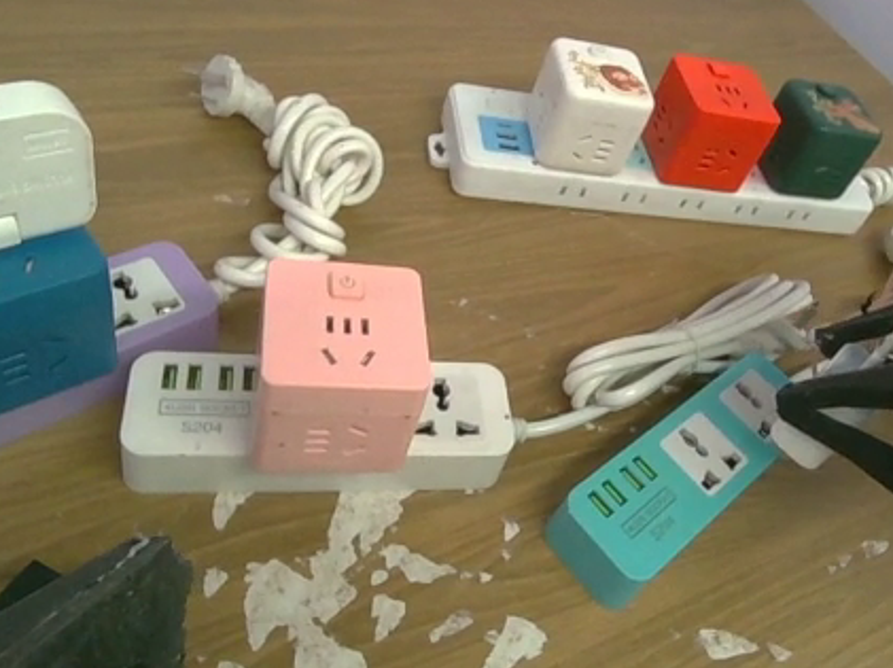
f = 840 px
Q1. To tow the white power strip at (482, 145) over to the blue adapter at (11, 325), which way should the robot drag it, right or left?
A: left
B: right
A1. A: left

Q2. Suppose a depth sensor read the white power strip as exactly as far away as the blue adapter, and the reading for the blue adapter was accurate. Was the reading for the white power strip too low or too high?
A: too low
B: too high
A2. A: too low

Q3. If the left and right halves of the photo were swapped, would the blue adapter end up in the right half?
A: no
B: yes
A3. B: yes

